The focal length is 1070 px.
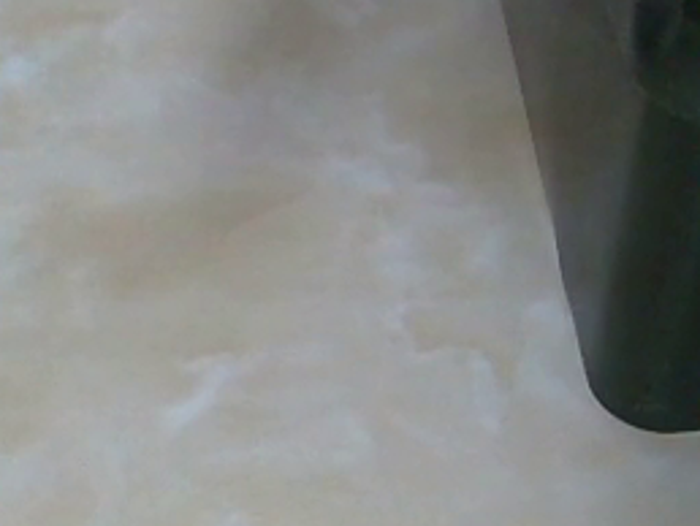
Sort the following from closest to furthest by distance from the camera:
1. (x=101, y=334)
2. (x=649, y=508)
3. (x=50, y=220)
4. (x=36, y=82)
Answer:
1. (x=649, y=508)
2. (x=101, y=334)
3. (x=50, y=220)
4. (x=36, y=82)

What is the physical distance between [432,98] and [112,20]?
3.38 inches

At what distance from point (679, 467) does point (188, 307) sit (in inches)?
3.73

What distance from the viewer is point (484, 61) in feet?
0.810

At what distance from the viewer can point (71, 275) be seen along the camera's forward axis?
21.4 cm

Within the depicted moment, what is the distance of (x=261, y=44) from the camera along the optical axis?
10.11 inches

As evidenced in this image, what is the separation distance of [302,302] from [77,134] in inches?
2.87

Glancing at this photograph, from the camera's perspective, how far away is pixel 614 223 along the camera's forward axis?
0.505 feet

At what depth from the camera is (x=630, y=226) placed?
0.149 meters

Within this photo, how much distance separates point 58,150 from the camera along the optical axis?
238 millimetres

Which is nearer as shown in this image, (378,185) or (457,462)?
(457,462)

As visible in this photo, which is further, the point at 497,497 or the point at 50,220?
the point at 50,220

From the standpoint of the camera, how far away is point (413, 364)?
193 mm

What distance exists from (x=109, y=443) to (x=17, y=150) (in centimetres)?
8.3

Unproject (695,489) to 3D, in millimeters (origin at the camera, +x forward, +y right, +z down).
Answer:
(173, 57, 37)

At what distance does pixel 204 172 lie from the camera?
0.230m

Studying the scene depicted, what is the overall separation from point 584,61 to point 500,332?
0.055m

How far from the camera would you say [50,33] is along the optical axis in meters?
0.266

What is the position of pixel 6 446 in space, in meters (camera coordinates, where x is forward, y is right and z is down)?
(0.189, -0.060, 0.032)

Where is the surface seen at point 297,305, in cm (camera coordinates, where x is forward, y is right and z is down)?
(20.4, -1.0, 0.8)

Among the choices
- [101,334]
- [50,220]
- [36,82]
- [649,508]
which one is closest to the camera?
[649,508]

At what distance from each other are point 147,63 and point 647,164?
14.9 cm

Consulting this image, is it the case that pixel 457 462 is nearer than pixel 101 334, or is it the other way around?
pixel 457 462
